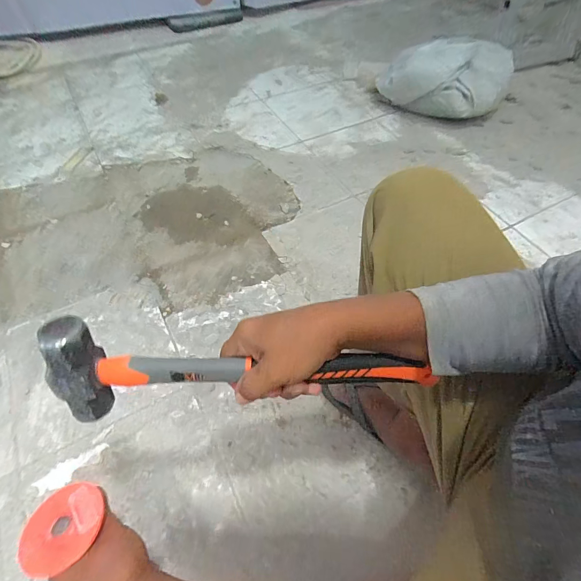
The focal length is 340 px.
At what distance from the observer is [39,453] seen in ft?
1.95

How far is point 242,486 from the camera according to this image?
56.9 centimetres

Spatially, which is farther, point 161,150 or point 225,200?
point 161,150

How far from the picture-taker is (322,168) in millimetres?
1049

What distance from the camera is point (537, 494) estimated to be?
239 millimetres

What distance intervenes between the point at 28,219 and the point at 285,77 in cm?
101.8

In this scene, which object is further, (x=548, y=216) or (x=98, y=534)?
(x=548, y=216)

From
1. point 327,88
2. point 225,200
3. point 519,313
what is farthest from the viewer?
point 327,88

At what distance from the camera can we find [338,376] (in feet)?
1.07

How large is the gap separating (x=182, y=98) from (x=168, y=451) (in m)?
1.17

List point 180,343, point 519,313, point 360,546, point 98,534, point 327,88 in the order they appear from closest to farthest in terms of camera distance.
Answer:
point 519,313, point 98,534, point 360,546, point 180,343, point 327,88

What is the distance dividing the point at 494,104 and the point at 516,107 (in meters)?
0.14

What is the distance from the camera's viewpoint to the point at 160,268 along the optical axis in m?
0.83

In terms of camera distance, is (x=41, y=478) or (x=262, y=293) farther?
(x=262, y=293)

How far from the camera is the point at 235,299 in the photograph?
77.4 cm

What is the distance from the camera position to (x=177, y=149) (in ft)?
3.55

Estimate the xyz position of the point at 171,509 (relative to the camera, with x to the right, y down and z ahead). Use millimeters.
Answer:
(-188, 345, 543)

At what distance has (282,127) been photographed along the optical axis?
3.862ft

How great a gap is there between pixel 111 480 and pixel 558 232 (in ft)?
3.93

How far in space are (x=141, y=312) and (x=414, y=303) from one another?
0.62 meters

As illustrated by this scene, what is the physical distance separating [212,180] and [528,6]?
1.68 m

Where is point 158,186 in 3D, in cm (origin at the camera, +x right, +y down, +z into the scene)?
(-37.7, -29.6, 97.9)

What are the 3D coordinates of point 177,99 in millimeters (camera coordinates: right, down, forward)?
(-404, -684, 1234)
